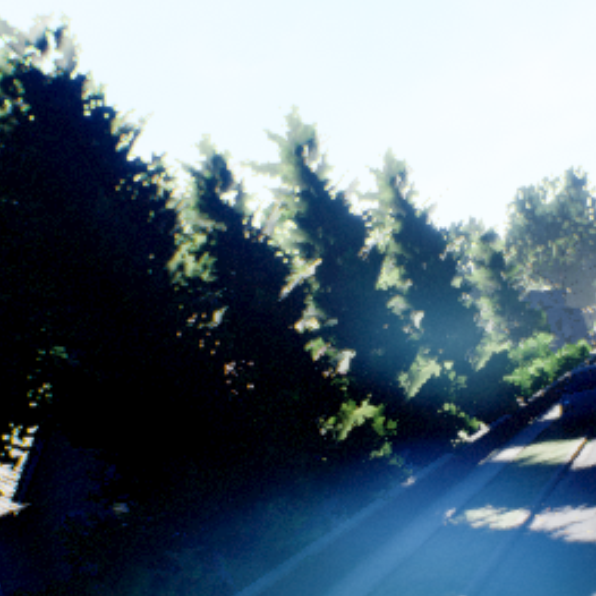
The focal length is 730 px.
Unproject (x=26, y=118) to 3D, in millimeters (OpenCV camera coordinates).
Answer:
(-3913, -2534, 12812)

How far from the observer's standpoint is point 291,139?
21575 millimetres

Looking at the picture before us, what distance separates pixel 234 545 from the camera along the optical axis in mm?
11887

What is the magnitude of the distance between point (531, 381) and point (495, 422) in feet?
27.3

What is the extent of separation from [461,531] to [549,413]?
1546cm

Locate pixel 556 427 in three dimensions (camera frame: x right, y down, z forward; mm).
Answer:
(8260, 4093, 21833)

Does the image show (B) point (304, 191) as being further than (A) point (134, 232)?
Yes

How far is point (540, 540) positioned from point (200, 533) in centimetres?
592

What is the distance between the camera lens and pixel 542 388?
1252 inches

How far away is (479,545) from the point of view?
11.1m

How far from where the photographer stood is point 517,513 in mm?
12251

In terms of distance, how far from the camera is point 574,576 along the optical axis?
324 inches

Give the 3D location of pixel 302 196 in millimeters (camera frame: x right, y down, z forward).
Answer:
(304, -2483, 19919)

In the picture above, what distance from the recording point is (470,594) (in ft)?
29.0

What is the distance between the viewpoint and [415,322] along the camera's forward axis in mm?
21303

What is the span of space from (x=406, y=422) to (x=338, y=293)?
3.87m

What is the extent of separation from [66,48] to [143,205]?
10.2 ft

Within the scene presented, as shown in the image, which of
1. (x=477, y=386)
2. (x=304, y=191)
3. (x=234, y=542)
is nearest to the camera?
(x=234, y=542)

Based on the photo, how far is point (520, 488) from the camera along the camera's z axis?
1439 cm

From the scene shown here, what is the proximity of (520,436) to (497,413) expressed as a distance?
175 centimetres

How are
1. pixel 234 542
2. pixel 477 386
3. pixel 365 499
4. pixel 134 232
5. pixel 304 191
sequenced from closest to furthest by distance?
pixel 234 542 → pixel 134 232 → pixel 365 499 → pixel 304 191 → pixel 477 386

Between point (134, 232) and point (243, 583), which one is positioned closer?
point (134, 232)
